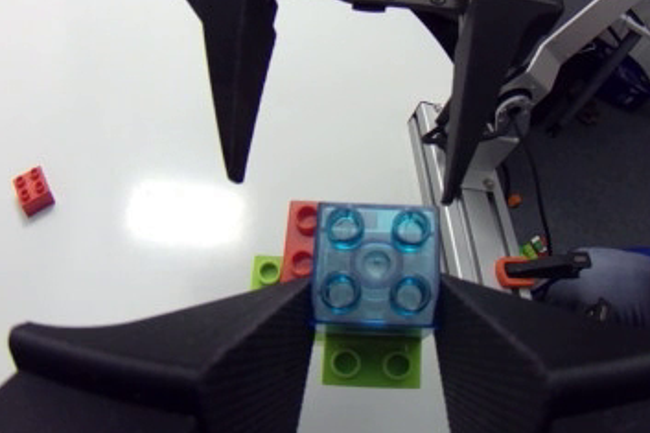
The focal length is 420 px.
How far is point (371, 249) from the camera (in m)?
0.100
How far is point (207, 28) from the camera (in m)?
0.139
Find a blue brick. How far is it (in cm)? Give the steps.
Pixel: (374, 264)
Endpoints: (314, 264), (439, 268)
Apparent span = sqrt((439 - 314)**2 + (268 - 264)**2) = 125 px
True span ~ 3.0 cm
Depth = focal length * true span / apparent span = 420 * 3.0 / 125 = 10.1 cm
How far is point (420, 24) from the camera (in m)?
0.665
